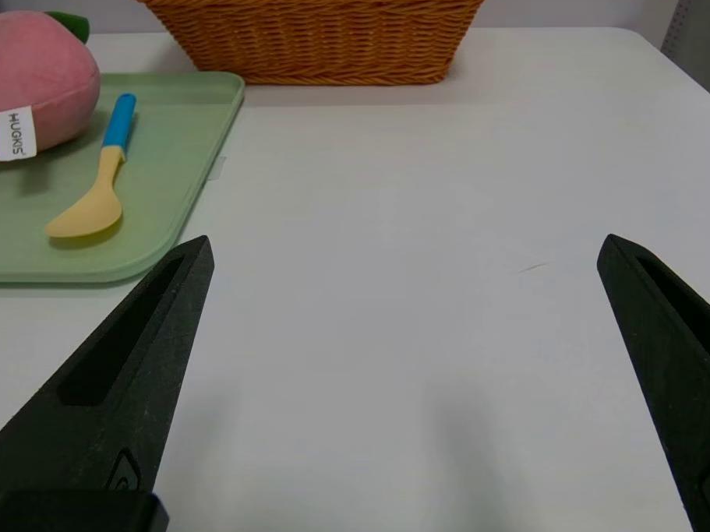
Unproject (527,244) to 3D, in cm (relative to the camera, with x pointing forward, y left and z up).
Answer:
(28.3, -9.7, 1.2)

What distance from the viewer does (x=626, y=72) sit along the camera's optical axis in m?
0.464

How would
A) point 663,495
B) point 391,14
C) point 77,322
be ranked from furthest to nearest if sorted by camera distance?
point 391,14 → point 77,322 → point 663,495

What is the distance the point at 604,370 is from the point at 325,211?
17.7cm

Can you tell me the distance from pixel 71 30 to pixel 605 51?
483mm

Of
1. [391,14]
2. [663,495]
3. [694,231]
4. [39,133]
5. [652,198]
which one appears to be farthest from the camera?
[391,14]

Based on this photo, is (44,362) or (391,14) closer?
(44,362)

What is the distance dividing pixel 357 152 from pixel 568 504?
0.263 metres

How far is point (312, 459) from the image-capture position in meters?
0.191

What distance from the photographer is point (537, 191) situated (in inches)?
12.67

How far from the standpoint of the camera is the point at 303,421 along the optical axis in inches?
7.99

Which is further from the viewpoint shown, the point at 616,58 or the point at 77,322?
the point at 616,58

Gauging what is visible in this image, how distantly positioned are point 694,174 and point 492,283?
186 millimetres

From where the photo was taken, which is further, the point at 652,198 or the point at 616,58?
the point at 616,58

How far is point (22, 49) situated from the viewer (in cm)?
32.0

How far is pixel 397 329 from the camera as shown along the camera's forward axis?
0.238 m

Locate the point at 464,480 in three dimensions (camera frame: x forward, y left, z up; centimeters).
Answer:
(18.2, -4.0, -7.8)

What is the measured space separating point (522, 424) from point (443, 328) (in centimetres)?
5.7

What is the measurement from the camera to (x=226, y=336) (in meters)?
0.238

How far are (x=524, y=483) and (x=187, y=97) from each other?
1.302 ft

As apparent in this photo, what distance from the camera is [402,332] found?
23.6cm

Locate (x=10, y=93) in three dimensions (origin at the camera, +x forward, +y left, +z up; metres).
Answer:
(0.316, 0.214, 0.108)

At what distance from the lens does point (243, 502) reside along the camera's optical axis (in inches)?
7.06
